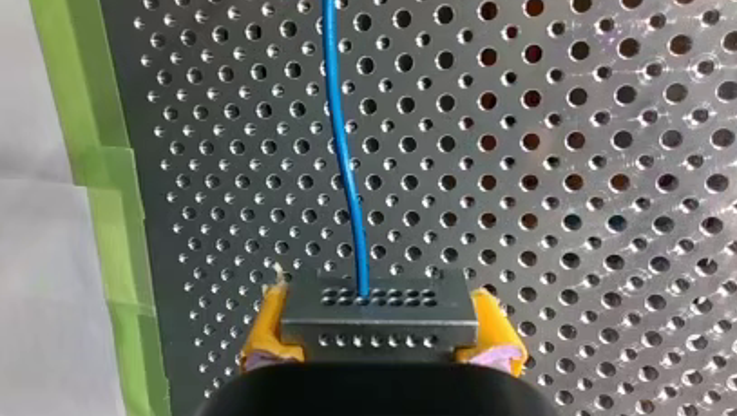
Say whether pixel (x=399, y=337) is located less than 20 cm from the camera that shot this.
yes
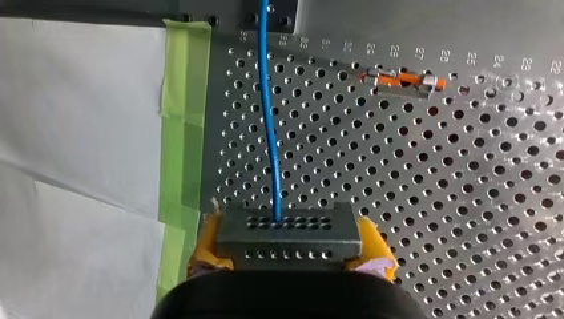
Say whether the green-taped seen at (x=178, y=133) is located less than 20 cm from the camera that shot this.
no
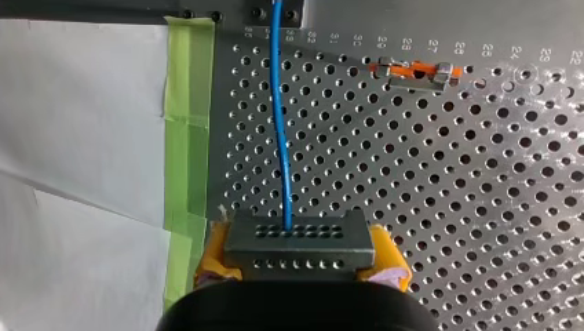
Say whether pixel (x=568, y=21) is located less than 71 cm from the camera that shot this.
yes
